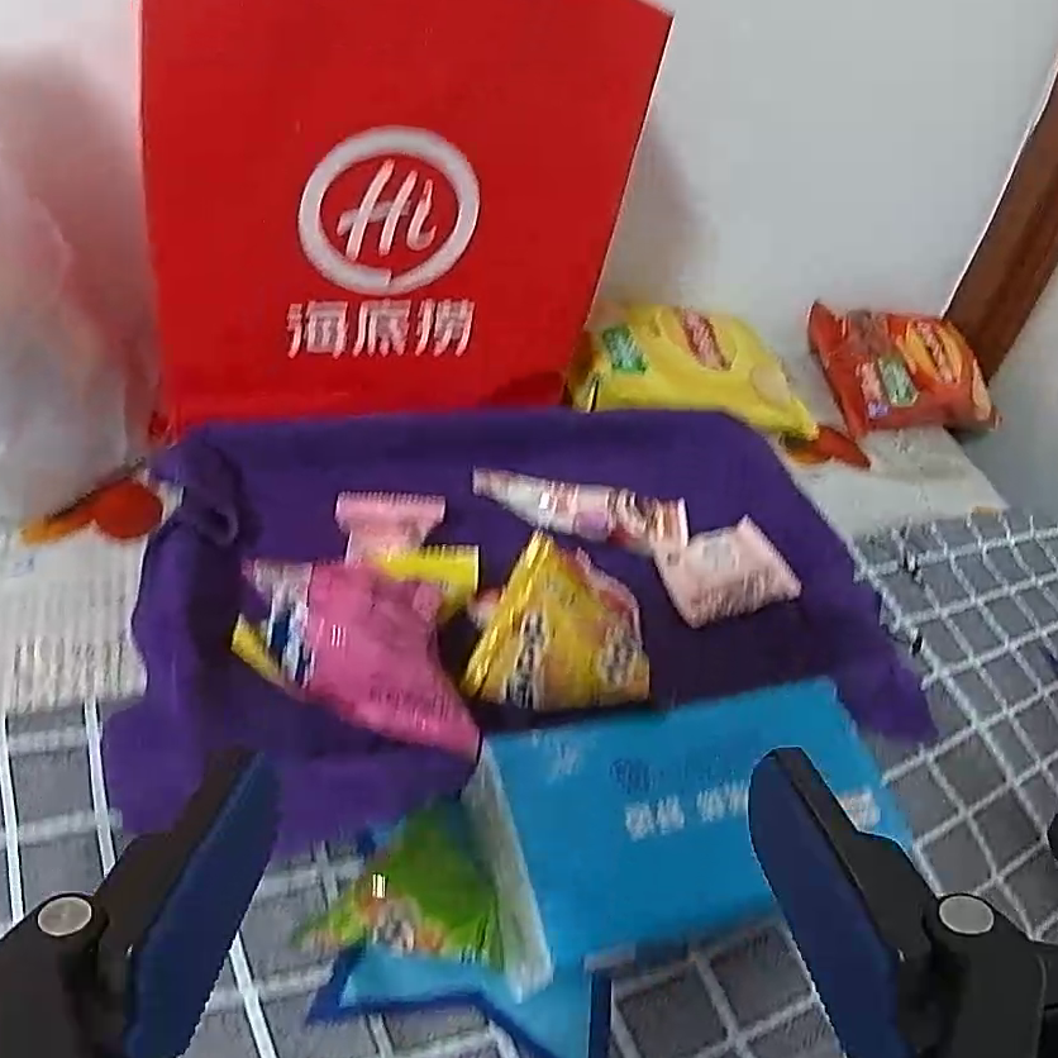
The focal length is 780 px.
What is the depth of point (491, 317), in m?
0.39
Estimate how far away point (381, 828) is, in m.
0.29
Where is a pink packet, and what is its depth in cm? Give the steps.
Location: (720, 575)
Endpoints: (712, 532), (743, 612)
Span in pixels = sqrt((743 - 712)^2 + (612 - 532)^2) = 86 px
Actual span: about 4.7 cm
Distance from the camera = focal length * actual span / span in pixels = 780 * 4.7 / 86 = 42.6 cm
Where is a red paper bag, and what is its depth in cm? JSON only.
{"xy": [384, 152], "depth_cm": 30.9}
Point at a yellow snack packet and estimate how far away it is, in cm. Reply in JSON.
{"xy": [560, 644], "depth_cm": 30.1}
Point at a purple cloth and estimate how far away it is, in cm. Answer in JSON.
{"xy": [263, 490], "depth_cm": 40.2}
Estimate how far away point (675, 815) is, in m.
0.26
